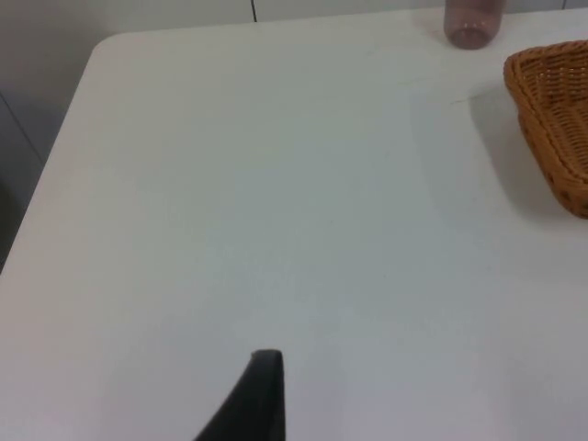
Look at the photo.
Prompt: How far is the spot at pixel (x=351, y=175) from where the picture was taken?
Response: Roughly 55.2 centimeters from the viewpoint.

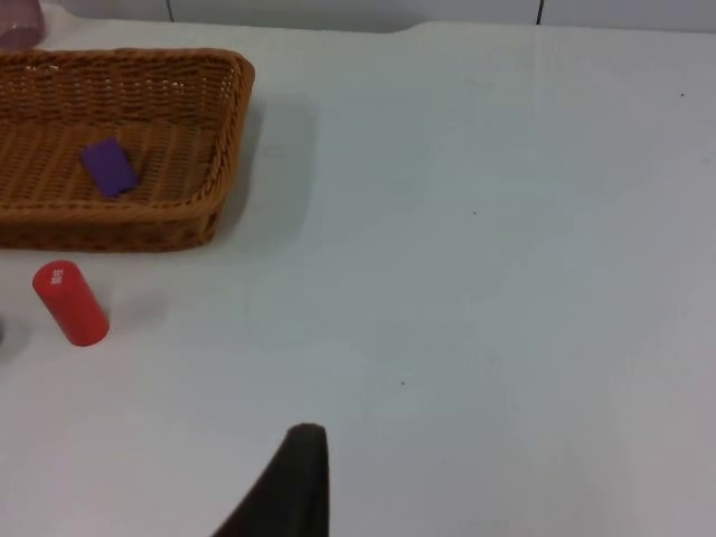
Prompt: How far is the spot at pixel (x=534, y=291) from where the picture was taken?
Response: Roughly 48.5 centimeters from the viewpoint.

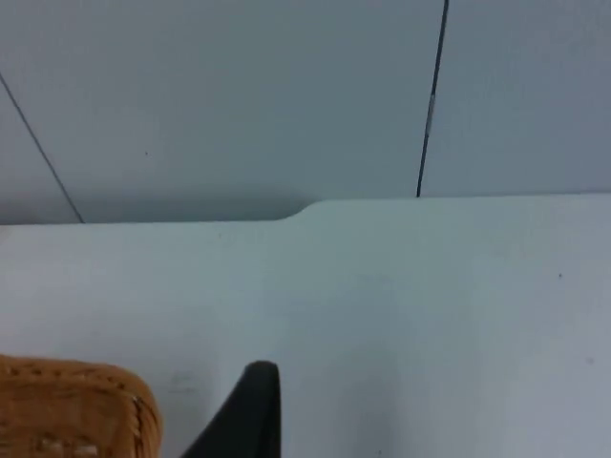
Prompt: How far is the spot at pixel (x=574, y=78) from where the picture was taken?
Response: Roughly 52.7 centimeters from the viewpoint.

